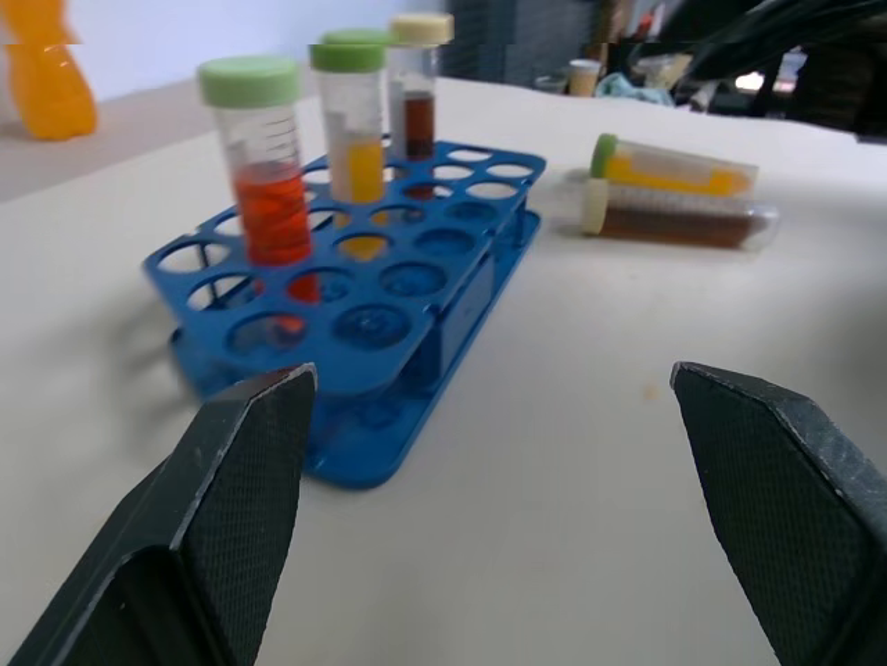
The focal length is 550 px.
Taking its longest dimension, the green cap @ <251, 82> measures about 33 millimeters.
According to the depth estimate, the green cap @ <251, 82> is 184 millimeters from the camera.
